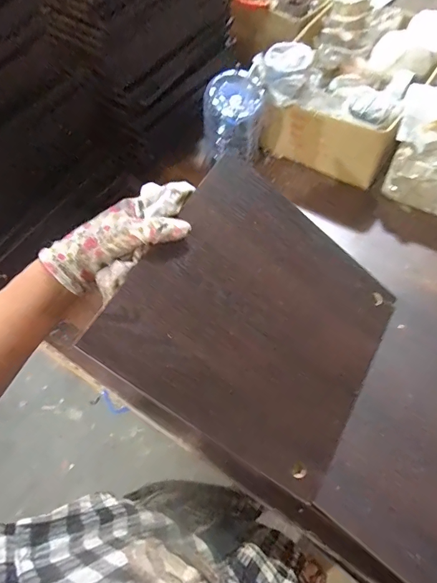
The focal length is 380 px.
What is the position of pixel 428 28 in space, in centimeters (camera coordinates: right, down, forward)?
(35.7, -44.6, 65.1)

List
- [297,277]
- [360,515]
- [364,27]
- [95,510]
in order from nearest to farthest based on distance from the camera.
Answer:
1. [95,510]
2. [297,277]
3. [360,515]
4. [364,27]

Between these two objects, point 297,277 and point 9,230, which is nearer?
point 297,277

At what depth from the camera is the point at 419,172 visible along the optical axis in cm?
58.8

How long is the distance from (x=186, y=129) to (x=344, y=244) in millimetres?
403

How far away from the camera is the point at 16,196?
55.6cm

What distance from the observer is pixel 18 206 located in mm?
561

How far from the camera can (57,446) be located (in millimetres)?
1303

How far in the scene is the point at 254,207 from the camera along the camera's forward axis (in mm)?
439

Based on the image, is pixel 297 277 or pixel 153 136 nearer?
pixel 297 277

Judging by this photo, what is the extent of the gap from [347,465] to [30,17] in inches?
29.16

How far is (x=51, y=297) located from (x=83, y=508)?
0.188 m

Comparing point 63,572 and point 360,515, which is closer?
point 63,572

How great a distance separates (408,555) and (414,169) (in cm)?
54.2

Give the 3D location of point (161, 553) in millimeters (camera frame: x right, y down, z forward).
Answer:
(-38, 173, 252)

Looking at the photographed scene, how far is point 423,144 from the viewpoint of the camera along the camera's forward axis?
563 mm

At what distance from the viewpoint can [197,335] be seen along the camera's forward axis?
14.90 inches

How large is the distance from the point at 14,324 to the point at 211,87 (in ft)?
1.526

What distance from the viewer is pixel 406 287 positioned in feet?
1.952

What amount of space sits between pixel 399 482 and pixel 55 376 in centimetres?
121.0

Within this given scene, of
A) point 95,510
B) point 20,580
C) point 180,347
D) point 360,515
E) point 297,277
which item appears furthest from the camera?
point 360,515

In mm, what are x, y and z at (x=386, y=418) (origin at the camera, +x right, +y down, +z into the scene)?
(253, 190, 574)

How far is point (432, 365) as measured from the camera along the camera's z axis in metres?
0.564
